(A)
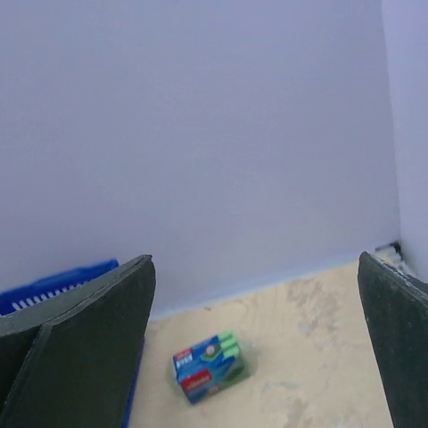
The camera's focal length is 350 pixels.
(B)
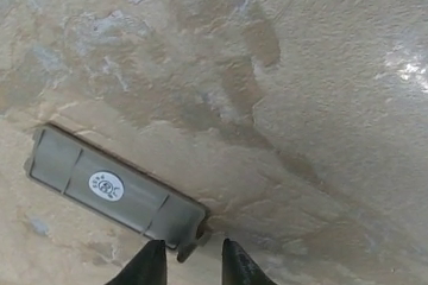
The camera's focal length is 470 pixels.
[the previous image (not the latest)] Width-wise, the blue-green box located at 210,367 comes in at 11.9 cm.
